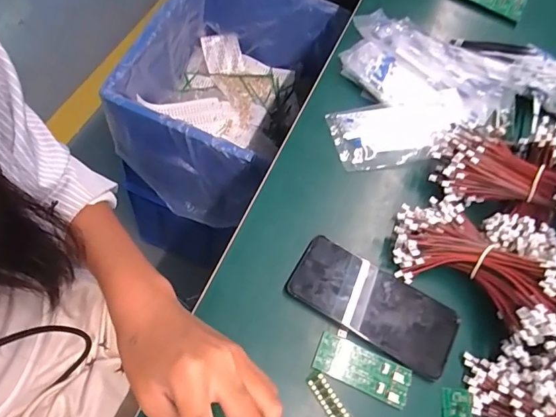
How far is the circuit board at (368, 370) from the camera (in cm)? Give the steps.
Opposite edges: (317, 347), (408, 391)
Real size across the view ~ 9.0 cm
Size in pixels = sqrt((408 - 317)**2 + (391 - 347)**2) = 101 px
Focal length ~ 420 px
Distance = focal length * real size / size in pixels = 420 * 9.0 / 101 = 37.4 cm
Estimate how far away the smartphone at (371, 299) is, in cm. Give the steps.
Opposite edges: (296, 265), (449, 353)
Real size across the view ~ 16.7 cm
Size in pixels = sqrt((449 - 296)**2 + (353 - 265)**2) = 177 px
Distance = focal length * real size / size in pixels = 420 * 16.7 / 177 = 39.6 cm
